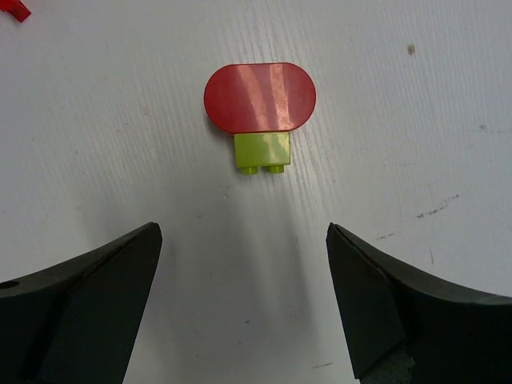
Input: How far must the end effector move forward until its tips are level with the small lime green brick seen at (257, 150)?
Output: 5 centimeters from the fingertips.
